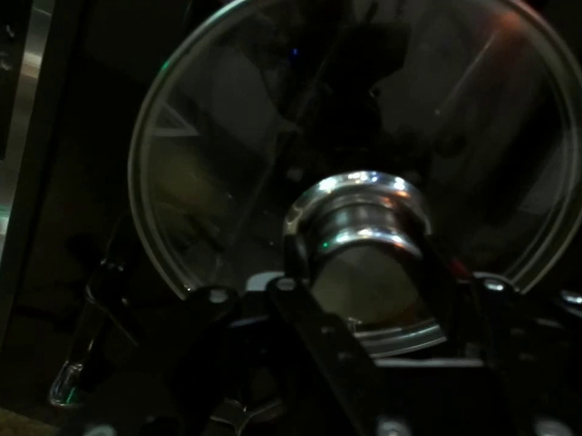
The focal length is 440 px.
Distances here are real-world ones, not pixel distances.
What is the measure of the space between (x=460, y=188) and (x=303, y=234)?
0.256ft

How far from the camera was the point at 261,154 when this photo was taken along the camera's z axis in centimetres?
19.4

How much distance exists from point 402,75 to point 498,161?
0.056m

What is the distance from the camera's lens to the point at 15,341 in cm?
34.3

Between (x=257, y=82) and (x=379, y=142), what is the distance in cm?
5.6

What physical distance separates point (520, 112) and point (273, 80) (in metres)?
0.098

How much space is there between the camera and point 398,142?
0.188 meters

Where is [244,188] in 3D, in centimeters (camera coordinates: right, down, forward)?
(-2.1, -1.4, 20.4)

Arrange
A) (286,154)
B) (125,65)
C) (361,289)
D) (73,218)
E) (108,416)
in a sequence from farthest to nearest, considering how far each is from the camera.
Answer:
(73,218), (125,65), (286,154), (361,289), (108,416)

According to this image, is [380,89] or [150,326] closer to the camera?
[150,326]

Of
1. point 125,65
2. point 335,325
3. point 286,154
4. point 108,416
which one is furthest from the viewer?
point 125,65

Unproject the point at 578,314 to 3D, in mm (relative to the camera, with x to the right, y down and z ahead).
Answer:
(73, 25, 115)

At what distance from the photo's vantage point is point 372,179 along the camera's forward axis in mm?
170

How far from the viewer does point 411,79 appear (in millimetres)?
174

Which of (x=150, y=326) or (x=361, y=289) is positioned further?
(x=361, y=289)

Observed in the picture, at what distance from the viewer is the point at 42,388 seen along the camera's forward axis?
370mm

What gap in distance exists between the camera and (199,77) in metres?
0.172

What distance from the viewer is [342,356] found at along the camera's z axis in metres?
0.089

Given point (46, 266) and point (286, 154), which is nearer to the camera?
point (286, 154)

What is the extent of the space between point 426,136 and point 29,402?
0.395 meters

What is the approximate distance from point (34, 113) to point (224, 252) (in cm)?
13.6

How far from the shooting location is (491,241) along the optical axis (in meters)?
0.206

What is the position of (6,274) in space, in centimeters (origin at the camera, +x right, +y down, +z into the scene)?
(-20.0, 4.0, 30.9)
